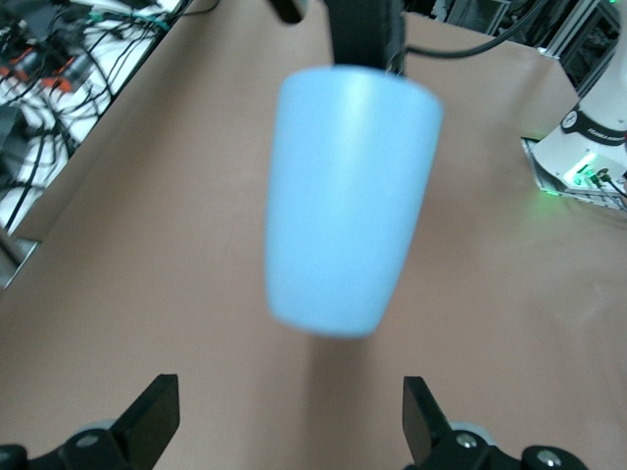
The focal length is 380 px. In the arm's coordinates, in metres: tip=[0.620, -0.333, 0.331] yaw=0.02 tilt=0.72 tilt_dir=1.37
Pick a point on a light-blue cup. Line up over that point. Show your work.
Light-blue cup: at (358, 127)
Where the gripper would land: (255, 459)
Offset right in the picture ≈ 0.012 m
Offset up in the picture ≈ 0.071 m
Picture right, in the arm's axes = (cos(yaw), sin(yaw)) = (cos(0.02), sin(0.02)) = (1.000, 0.020)
Picture up, in the arm's axes = (-sin(yaw), cos(yaw)) = (-0.020, 1.000)
Move = offset right × picture right + offset up × picture up = 0.012 × (1.000, 0.020) + 0.071 × (-0.020, 1.000) = (0.011, 0.071) m
Target = tip + move = (0.620, -0.333) + (0.011, 0.071) = (0.631, -0.262) m
Distance to move = √(0.011² + 0.071²) = 0.072 m
Already lined up (within 0.02 m)? 0.072 ≥ 0.02, so no
